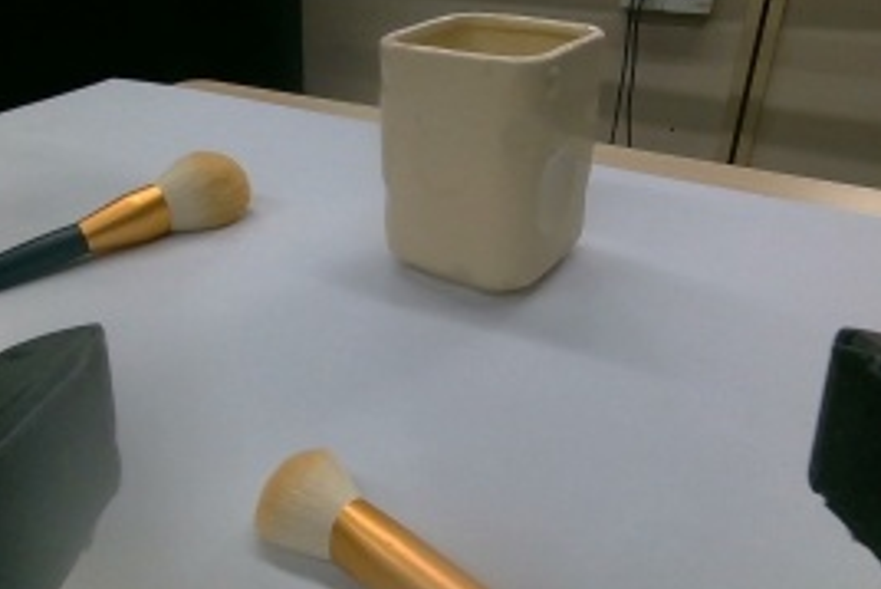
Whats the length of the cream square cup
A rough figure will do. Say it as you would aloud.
Five inches
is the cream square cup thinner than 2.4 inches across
No
